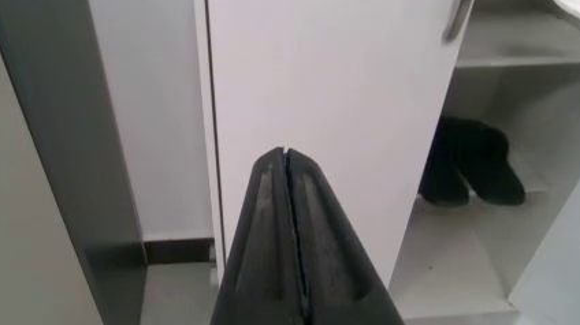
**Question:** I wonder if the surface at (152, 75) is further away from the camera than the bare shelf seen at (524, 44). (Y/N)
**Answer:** Y

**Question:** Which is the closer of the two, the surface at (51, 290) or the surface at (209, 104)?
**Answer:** surface at (209, 104)

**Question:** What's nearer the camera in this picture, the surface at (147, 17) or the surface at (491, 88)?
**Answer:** surface at (147, 17)

